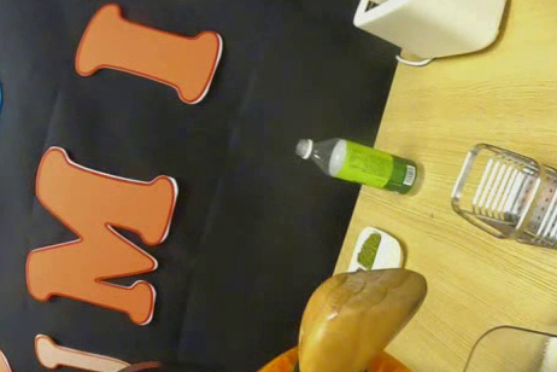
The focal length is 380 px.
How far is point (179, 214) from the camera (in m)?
0.74
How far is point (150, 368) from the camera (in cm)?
35.2
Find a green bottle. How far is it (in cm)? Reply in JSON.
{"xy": [351, 162], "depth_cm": 56.9}
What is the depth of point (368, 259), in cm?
69.8
